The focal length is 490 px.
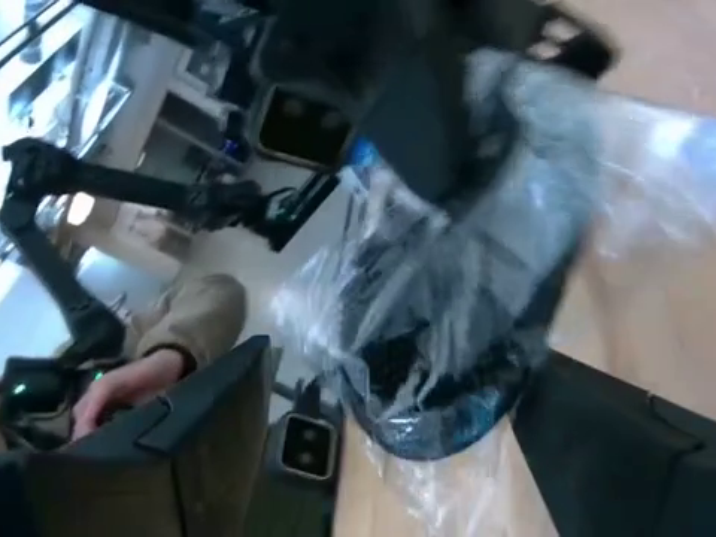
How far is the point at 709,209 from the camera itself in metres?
0.216

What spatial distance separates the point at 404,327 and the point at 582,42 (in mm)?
138

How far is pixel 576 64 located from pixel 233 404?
182 mm

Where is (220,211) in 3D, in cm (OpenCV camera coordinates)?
(-20.3, -8.4, 70.1)

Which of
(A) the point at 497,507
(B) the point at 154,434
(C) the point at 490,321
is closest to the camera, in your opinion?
(B) the point at 154,434

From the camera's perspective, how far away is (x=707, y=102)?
24.1 centimetres

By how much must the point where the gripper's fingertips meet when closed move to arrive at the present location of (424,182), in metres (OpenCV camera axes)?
(0.011, -0.040, 0.009)

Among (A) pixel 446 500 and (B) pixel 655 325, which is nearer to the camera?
(B) pixel 655 325

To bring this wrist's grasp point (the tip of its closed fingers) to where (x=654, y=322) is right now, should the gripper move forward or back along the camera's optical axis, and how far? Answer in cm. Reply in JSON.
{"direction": "forward", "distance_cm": 10.4}

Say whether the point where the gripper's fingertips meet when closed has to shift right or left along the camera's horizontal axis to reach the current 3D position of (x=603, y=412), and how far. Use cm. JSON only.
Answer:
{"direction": "right", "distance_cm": 3.0}

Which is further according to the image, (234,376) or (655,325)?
(655,325)

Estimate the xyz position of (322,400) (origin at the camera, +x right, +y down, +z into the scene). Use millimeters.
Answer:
(-31, 114, 415)

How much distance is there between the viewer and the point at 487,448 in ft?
0.851

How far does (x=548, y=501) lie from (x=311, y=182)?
2.244ft

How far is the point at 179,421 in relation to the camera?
6.5 cm

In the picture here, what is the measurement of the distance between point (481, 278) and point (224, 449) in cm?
6.2

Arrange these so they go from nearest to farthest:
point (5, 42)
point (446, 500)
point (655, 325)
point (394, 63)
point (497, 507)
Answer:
1. point (394, 63)
2. point (655, 325)
3. point (497, 507)
4. point (446, 500)
5. point (5, 42)

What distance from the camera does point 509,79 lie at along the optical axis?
13.0 cm

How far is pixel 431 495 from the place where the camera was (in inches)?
10.92

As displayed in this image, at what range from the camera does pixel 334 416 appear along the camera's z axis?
397mm

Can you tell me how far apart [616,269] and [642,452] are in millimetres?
201

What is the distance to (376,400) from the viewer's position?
0.354ft

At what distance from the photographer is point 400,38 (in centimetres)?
11.9

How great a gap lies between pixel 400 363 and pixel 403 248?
0.088 ft

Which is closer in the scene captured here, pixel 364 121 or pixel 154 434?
pixel 154 434

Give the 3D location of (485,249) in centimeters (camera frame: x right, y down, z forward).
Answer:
(2.8, -0.4, 10.7)

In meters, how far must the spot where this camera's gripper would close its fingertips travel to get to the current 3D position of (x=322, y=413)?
0.308
